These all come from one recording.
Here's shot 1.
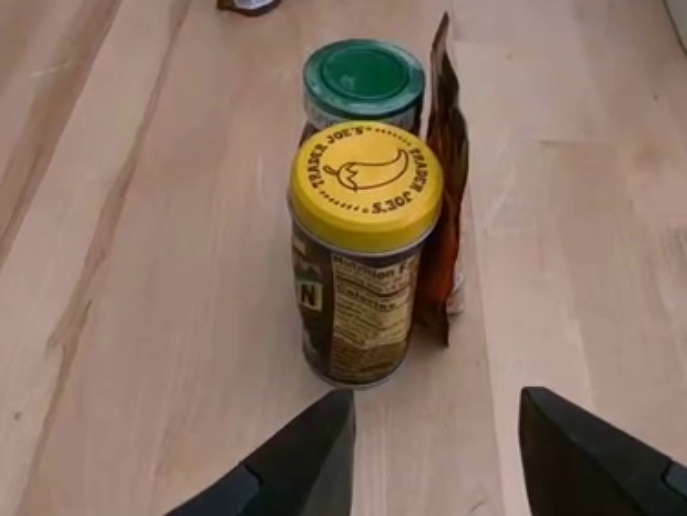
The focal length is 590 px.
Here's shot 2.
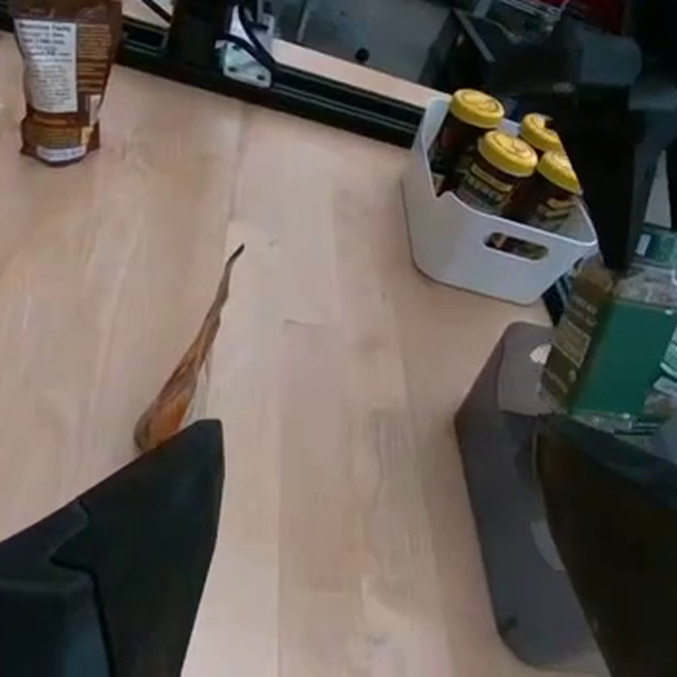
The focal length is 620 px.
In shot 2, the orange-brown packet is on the left.
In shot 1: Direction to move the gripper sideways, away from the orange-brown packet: left.
